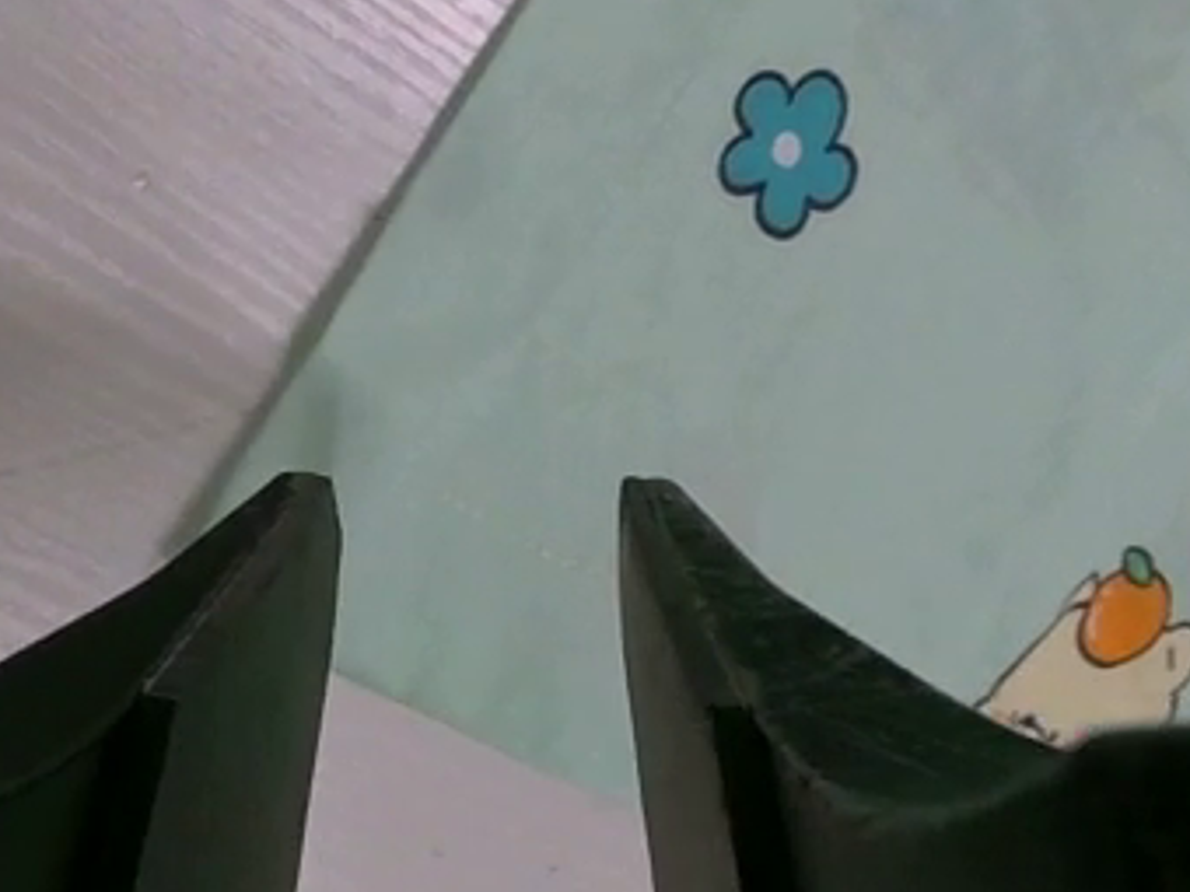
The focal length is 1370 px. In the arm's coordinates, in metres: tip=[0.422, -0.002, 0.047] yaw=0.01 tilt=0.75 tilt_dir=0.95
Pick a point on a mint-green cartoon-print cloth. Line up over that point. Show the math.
Mint-green cartoon-print cloth: at (1048, 148)
Going straight down, the gripper lands at: (347, 405)
Error right in the image ≈ 0.124 m
Error up in the image ≈ 0.024 m
Image right, in the arm's axes = (cos(yaw), sin(yaw)) = (cos(0.01), sin(0.01)) = (1.000, 0.010)
Image up, in the arm's axes = (-sin(yaw), cos(yaw)) = (-0.010, 1.000)
Move = error right × image right + error up × image up = 0.124 × (1.000, 0.010) + 0.024 × (-0.010, 1.000) = (0.124, 0.025) m
Target = tip + move = (0.422, -0.002) + (0.124, 0.025) = (0.546, 0.023) m
Distance to move = √(0.124² + 0.025²) = 0.126 m
Lined up to begin with (within 0.02 m)? 0.126 ≥ 0.02, so no
